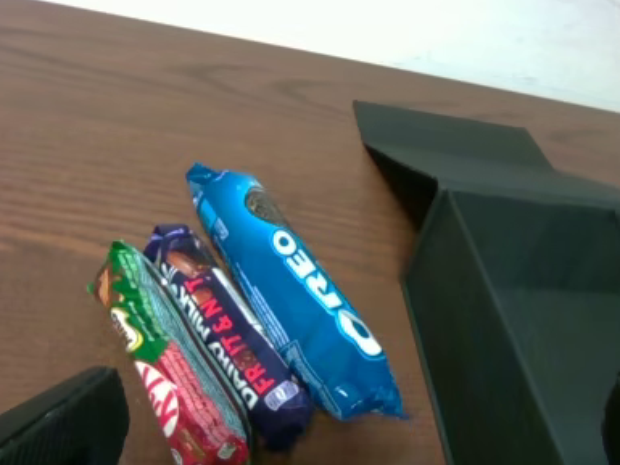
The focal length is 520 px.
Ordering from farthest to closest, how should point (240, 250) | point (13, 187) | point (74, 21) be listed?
point (74, 21) > point (13, 187) > point (240, 250)

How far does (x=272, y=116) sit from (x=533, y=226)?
0.252 metres

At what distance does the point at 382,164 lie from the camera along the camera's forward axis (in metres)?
0.450

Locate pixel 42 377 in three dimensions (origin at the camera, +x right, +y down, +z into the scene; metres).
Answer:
(-0.122, 0.066, 0.255)

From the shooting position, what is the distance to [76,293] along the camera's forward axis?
0.293 metres

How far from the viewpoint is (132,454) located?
236 mm

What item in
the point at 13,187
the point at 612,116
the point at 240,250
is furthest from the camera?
the point at 612,116

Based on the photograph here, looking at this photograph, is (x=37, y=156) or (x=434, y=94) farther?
(x=434, y=94)

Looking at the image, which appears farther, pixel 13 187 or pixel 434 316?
pixel 13 187

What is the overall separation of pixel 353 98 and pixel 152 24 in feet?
0.745

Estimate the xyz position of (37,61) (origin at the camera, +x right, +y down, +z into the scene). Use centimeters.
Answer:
(-22.9, -14.5, 45.9)

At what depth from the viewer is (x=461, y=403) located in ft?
0.831

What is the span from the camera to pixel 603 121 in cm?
63.5

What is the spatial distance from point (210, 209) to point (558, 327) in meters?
0.239

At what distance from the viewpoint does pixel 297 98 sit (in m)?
0.505

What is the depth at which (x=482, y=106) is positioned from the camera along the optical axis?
1.925ft

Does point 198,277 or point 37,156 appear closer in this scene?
point 198,277

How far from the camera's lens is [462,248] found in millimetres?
263

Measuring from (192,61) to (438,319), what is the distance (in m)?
0.365

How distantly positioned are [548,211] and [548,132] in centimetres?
30.8

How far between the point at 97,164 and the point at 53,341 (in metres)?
0.147

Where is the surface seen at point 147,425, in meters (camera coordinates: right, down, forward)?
(-0.072, 0.087, 0.246)

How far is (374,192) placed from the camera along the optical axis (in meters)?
0.416
